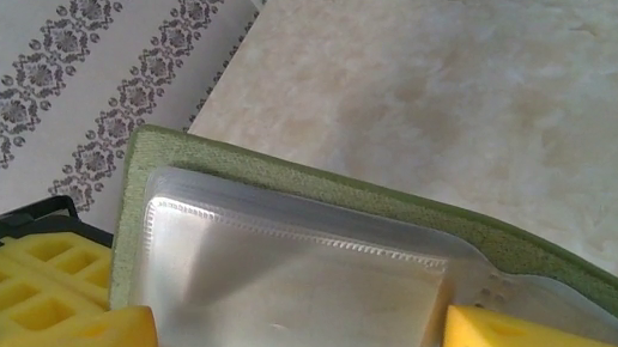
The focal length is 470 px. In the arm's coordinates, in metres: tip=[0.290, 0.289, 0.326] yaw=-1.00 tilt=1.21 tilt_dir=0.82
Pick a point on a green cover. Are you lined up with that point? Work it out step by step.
Green cover: pixel (513, 249)
Spot straight below the gripper: (299, 330)
Error right in the image: about 0.041 m
Error up in the image: about 0.009 m
Image right, in the arm's axes = (cos(yaw), sin(yaw)) = (cos(-1.00), sin(-1.00)) = (0.540, -0.841)
Image up, in the arm's axes = (-sin(yaw), cos(yaw)) = (0.841, 0.540)
Move = error right * image right + error up * image up = 0.041 * (0.540, -0.841) + 0.009 * (0.841, 0.540) = (0.030, -0.030) m
New position = tip + move = (0.290, 0.289) + (0.030, -0.030) = (0.320, 0.259) m
Length of the move = sqrt(0.030^2 + (-0.030)^2) = 0.042 m
Lined up (within 0.02 m)? 0.042 >= 0.02, so no
